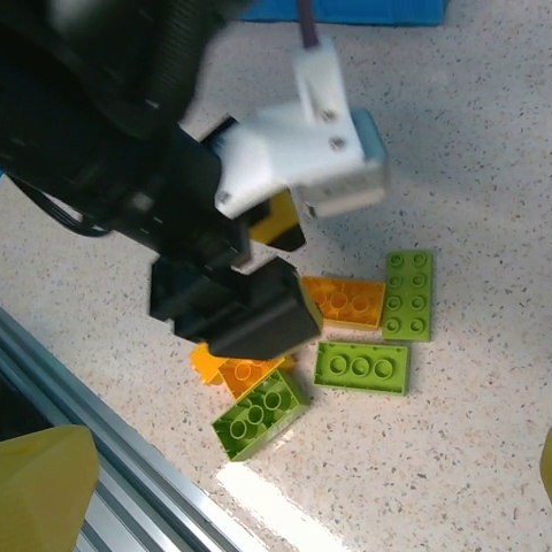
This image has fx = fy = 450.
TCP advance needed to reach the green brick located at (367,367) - 0.177m
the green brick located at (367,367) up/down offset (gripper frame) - down 0.114m
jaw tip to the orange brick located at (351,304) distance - 0.222m
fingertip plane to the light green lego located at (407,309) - 0.199m
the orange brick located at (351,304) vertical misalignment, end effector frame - down 0.081m
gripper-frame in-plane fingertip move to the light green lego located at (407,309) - right 0.064m / down 0.082m
